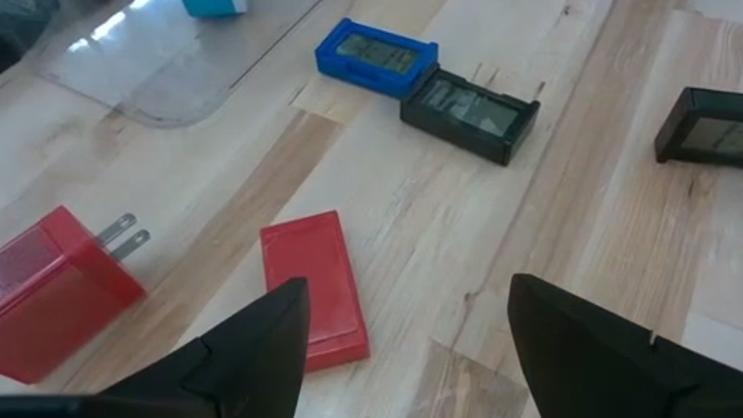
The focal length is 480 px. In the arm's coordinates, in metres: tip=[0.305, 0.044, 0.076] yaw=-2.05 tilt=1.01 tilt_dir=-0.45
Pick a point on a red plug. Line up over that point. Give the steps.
Red plug: pixel (34, 298)
Where the gripper would land: (413, 408)
Error right in the picture ≈ -0.132 m
Error up in the picture ≈ 0.028 m
Picture right, in the arm's axes = (cos(yaw), sin(yaw)) = (cos(-2.05), sin(-2.05)) = (-0.461, -0.887)
Picture up, in the arm's axes = (-sin(yaw), cos(yaw)) = (0.887, -0.461)
Move = error right · picture right + error up · picture up = -0.132 · (-0.461, -0.887) + 0.028 · (0.887, -0.461) = (0.086, 0.104) m
Goal = tip + move = (0.305, 0.044) + (0.086, 0.104) = (0.391, 0.148) m
Distance to move = √(0.086² + 0.104²) = 0.135 m
Already lined up (within 0.02 m)? 0.135 ≥ 0.02, so no
